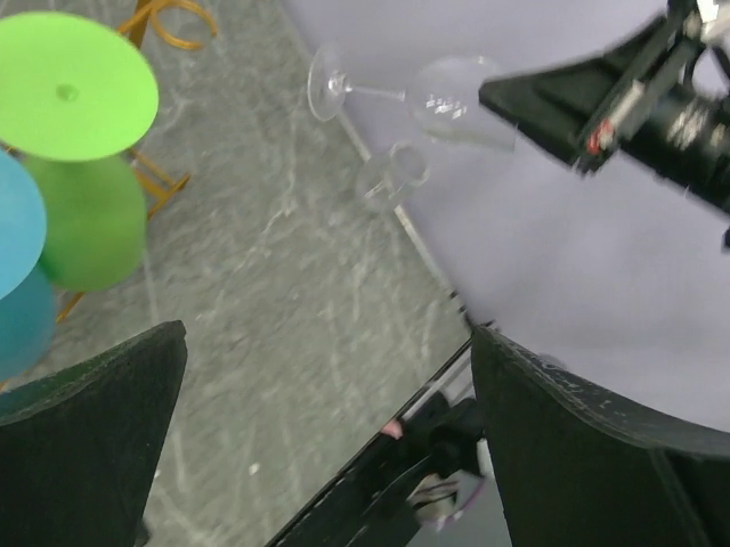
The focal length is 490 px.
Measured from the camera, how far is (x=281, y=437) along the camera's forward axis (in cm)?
57.5

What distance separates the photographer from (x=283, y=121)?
2.412 feet

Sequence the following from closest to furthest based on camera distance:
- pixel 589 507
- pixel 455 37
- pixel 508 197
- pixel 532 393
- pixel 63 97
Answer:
pixel 589 507, pixel 532 393, pixel 63 97, pixel 455 37, pixel 508 197

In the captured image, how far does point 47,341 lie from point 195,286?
273 millimetres

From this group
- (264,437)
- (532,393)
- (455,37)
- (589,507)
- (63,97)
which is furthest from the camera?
(455,37)

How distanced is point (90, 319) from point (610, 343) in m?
0.695

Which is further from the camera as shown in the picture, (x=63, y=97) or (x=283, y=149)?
(x=283, y=149)

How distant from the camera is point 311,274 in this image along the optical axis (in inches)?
26.67

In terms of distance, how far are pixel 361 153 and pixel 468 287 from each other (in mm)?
296

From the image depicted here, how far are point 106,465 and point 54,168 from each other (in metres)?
0.201

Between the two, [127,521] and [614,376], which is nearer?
[127,521]

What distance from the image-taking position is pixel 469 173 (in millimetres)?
771

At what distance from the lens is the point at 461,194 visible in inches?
31.30

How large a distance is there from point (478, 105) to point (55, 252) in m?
0.308

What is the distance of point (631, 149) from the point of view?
33.5cm

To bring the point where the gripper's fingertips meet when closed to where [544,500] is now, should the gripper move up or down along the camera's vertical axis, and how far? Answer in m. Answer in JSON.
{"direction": "down", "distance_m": 0.024}

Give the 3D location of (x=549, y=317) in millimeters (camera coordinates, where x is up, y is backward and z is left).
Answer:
(-70, -789, -291)

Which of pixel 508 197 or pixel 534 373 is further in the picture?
pixel 508 197

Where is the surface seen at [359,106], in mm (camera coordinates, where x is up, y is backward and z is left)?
(286, -845, 9)

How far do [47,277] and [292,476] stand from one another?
1.242ft

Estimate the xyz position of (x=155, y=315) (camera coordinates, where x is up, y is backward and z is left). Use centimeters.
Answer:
(-4.6, -53.3, 23.1)

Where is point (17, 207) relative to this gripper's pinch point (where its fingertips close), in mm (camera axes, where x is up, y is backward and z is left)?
(43, -31, 120)

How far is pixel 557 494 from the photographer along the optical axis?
3.46 inches

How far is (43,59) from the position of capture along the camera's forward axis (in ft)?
0.678

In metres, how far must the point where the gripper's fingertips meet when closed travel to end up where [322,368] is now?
0.503

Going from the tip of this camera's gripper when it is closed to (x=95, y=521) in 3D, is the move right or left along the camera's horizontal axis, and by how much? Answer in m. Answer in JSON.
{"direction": "left", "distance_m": 0.042}

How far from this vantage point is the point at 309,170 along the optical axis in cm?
73.5
